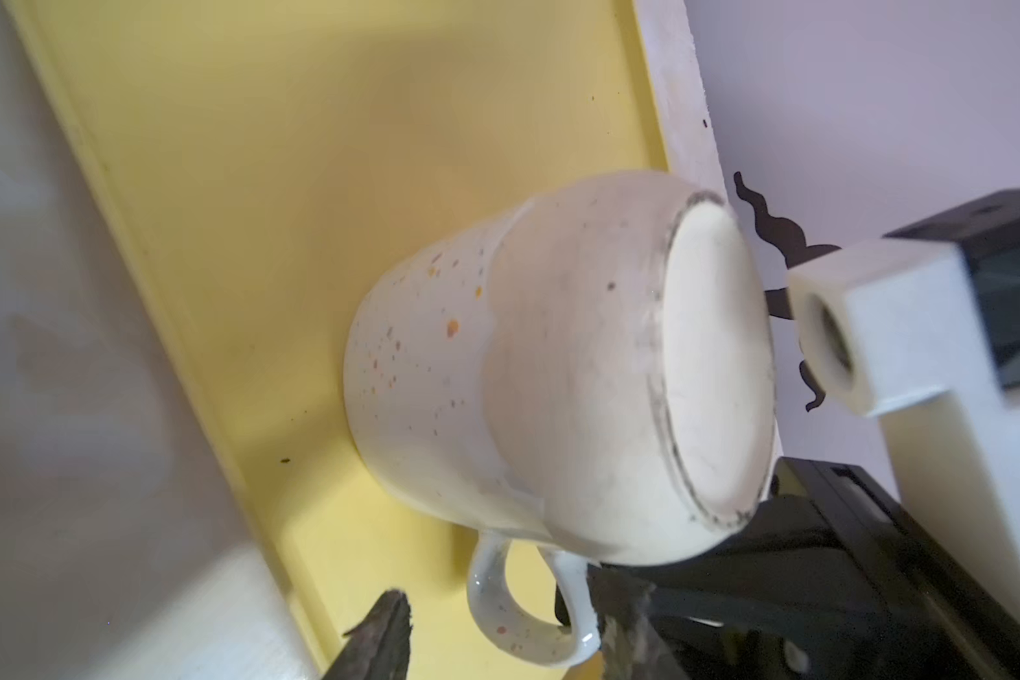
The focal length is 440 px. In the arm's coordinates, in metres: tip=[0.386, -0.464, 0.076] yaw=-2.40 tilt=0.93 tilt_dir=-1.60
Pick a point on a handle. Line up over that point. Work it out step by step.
Handle: pixel (547, 644)
Going straight down, the gripper lands at: (371, 567)
Offset right in the image ≈ 0.038 m
Offset up in the image ≈ -0.021 m
Image right, in the arm's axes = (cos(yaw), sin(yaw)) = (cos(-2.40), sin(-2.40)) = (-0.737, -0.675)
Image up, in the arm's axes = (-sin(yaw), cos(yaw)) = (0.675, -0.737)
Move = offset right · image right + offset up · image up = 0.038 · (-0.737, -0.675) + (-0.021) · (0.675, -0.737) = (-0.042, -0.010) m
New position = tip + move = (0.386, -0.464) + (-0.042, -0.010) = (0.344, -0.474) m
Distance to move = √((-0.042)² + (-0.010)²) = 0.043 m
Lined up before the move (within 0.02 m)? 0.043 ≥ 0.02, so no
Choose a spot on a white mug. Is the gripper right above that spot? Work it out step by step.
White mug: pixel (620, 295)
Going straight down, the gripper lands at: (371, 567)
Offset right in the image ≈ -0.003 m
Offset up in the image ≈ 0.059 m
Image right, in the arm's axes = (cos(yaw), sin(yaw)) = (cos(-2.40), sin(-2.40)) = (-0.737, -0.675)
Image up, in the arm's axes = (-sin(yaw), cos(yaw)) = (0.675, -0.737)
Move = offset right · image right + offset up · image up = -0.003 · (-0.737, -0.675) + 0.059 · (0.675, -0.737) = (0.042, -0.041) m
New position = tip + move = (0.386, -0.464) + (0.042, -0.041) = (0.428, -0.505) m
Distance to move = √(0.042² + (-0.041)²) = 0.059 m
Lined up (within 0.02 m)? 0.059 ≥ 0.02, so no
